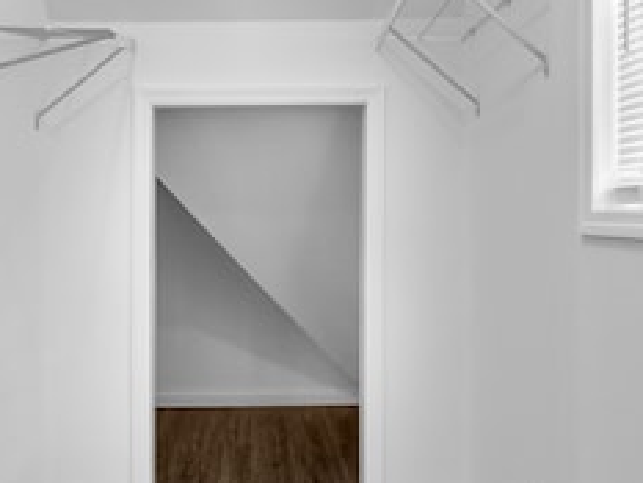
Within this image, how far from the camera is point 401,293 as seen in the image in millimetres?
2861

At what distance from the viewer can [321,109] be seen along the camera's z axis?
3482mm

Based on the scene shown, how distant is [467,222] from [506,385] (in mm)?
653

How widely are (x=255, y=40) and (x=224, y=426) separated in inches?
93.5

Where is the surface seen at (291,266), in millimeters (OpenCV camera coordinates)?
(-164, 120, 3903)

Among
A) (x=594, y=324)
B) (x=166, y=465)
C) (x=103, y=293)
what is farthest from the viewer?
(x=166, y=465)

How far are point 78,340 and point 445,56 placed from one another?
66.0 inches

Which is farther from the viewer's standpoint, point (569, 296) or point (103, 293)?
point (103, 293)

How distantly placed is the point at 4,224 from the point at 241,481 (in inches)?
70.5

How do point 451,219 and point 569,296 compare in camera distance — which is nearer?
point 569,296

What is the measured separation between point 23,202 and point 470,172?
1.51m

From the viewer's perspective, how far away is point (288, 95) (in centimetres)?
279

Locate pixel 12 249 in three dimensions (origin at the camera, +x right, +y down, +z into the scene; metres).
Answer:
(-0.93, 0.02, 2.25)

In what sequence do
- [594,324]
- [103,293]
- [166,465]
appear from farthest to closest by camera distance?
[166,465]
[103,293]
[594,324]

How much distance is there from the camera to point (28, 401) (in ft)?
8.08

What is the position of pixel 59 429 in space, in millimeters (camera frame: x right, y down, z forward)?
(-944, 669, 2727)

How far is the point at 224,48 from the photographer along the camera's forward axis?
9.09ft

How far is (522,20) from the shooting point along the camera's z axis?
2.14 meters

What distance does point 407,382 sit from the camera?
113 inches

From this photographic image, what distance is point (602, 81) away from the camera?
68.2 inches

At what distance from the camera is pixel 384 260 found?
2.84 meters

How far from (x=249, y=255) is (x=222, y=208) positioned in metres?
0.29

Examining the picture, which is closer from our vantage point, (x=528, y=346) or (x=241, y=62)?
(x=528, y=346)
